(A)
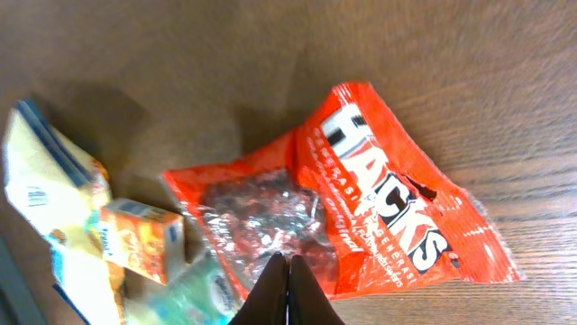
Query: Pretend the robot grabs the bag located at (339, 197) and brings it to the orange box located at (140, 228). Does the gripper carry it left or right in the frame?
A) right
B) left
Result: B
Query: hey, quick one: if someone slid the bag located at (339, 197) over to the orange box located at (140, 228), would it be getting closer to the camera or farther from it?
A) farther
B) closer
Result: A
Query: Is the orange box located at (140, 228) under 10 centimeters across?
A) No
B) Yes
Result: B
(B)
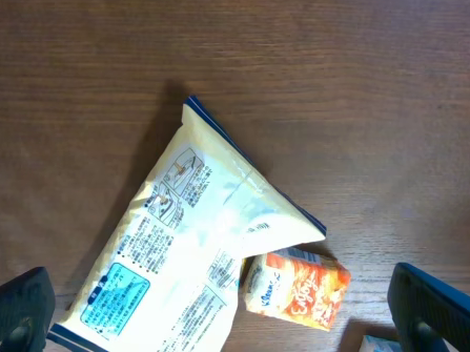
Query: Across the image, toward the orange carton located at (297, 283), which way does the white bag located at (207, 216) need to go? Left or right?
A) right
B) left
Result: A
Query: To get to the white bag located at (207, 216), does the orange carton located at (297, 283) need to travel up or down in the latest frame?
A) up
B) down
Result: A
